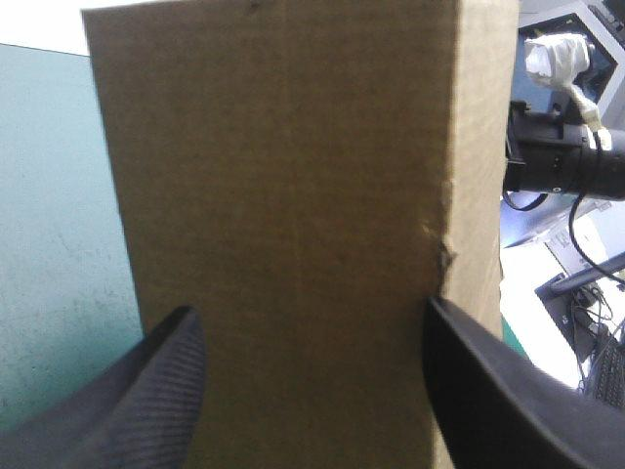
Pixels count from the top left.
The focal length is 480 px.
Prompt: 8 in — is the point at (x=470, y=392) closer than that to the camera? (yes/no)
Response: Yes.

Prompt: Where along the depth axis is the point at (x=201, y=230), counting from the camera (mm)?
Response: Roughly 136 mm.

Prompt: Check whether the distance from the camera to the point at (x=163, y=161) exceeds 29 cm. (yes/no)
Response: No.

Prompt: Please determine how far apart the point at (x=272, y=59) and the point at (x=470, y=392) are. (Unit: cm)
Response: Roughly 8.2 cm.

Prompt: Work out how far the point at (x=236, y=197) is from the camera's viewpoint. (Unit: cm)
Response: Roughly 12.9 cm.

